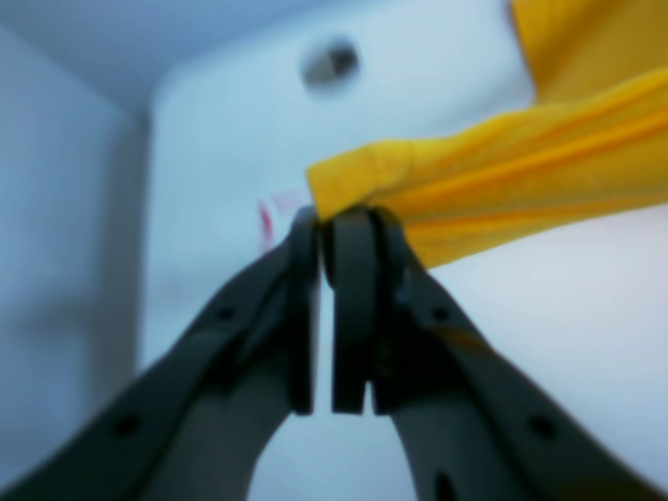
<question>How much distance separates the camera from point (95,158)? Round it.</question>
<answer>65 centimetres</answer>
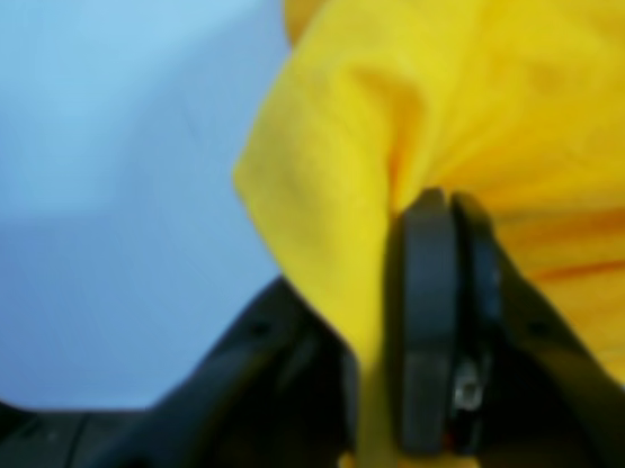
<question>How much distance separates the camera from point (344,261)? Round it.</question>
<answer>9 centimetres</answer>
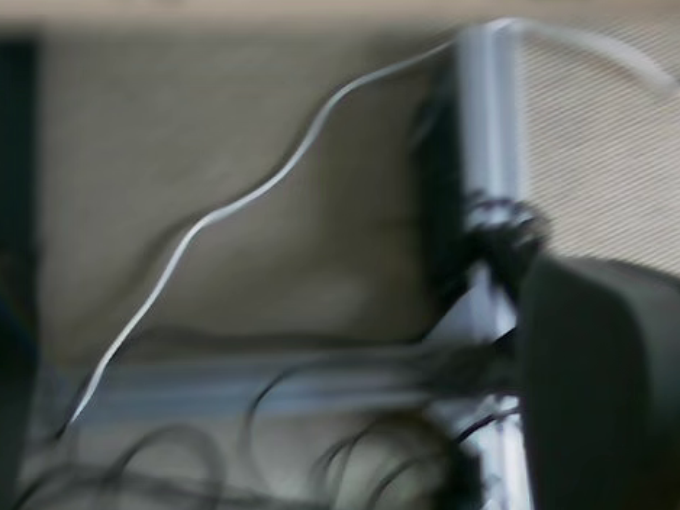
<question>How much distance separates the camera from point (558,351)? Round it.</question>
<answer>9 centimetres</answer>
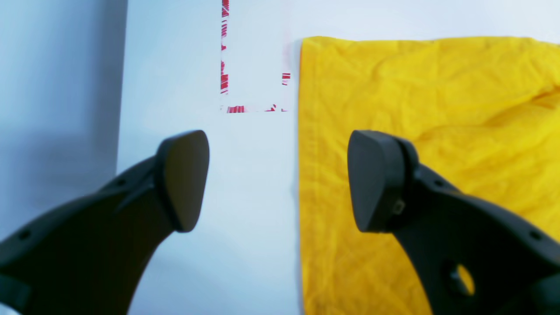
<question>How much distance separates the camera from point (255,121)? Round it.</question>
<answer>28 centimetres</answer>
